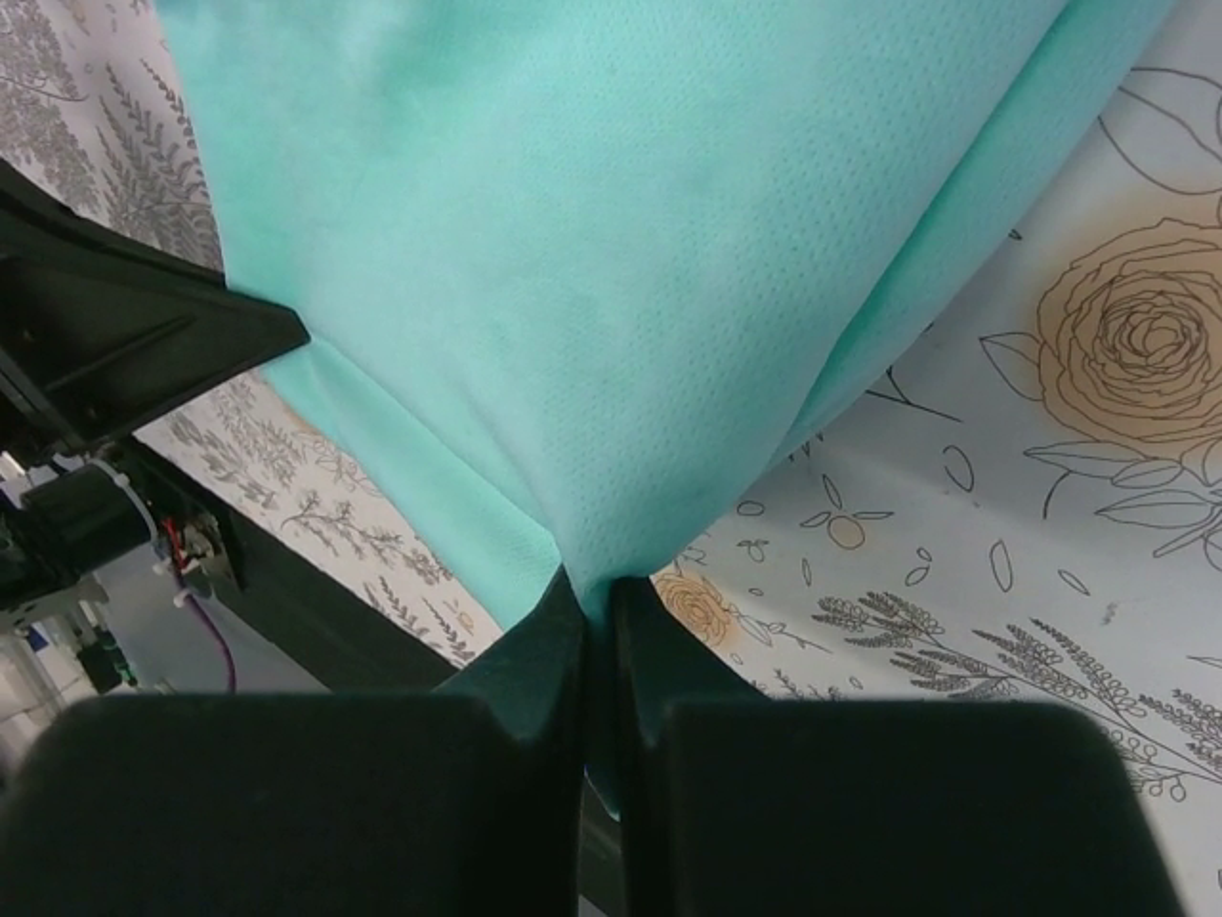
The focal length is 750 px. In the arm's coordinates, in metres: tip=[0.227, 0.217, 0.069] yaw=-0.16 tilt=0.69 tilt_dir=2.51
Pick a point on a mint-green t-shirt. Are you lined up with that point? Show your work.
Mint-green t-shirt: at (631, 249)
Spot straight below the gripper: (742, 443)
Gap right in the picture ≈ -0.014 m
Gap up in the picture ≈ 0.054 m
Picture right, in the arm's axes = (cos(yaw), sin(yaw)) = (cos(-0.16), sin(-0.16)) = (0.987, -0.159)
Picture up, in the arm's axes = (-sin(yaw), cos(yaw)) = (0.159, 0.987)
Move = gap right × picture right + gap up × picture up = -0.014 × (0.987, -0.159) + 0.054 × (0.159, 0.987) = (-0.005, 0.056) m
New position = tip + move = (0.227, 0.217) + (-0.005, 0.056) = (0.222, 0.273) m
Distance to move = √((-0.005)² + 0.056²) = 0.056 m
Lined up (within 0.02 m)? 0.056 ≥ 0.02, so no
